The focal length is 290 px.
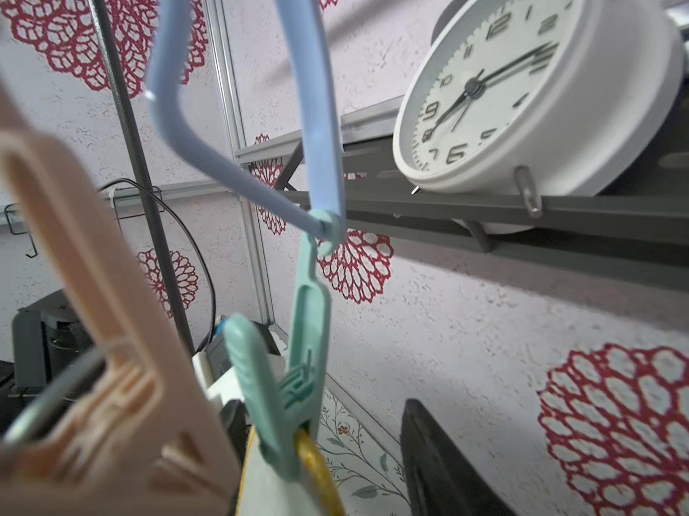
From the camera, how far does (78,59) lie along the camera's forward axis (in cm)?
51.0

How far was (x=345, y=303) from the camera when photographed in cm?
50.3

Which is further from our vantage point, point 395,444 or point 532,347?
point 395,444

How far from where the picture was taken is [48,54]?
19.10 inches

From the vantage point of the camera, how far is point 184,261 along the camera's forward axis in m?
0.690

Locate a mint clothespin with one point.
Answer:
[297, 379]

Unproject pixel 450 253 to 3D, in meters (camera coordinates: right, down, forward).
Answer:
(0.111, -0.005, 0.316)

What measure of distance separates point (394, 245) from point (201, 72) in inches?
24.04

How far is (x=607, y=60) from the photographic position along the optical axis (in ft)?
0.343

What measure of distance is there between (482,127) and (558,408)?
25.1 cm

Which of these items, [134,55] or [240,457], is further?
[134,55]

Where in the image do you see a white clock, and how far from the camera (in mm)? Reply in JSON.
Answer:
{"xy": [529, 97], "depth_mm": 108}

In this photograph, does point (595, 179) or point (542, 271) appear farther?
point (542, 271)

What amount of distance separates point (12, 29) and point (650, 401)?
3.115ft

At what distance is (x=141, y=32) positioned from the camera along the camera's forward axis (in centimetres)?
56.2

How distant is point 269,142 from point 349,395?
46.7 centimetres

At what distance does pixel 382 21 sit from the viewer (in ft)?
0.992

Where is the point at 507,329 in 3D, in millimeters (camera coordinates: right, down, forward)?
(153, 63, 287)

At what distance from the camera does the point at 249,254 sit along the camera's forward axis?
78.3cm
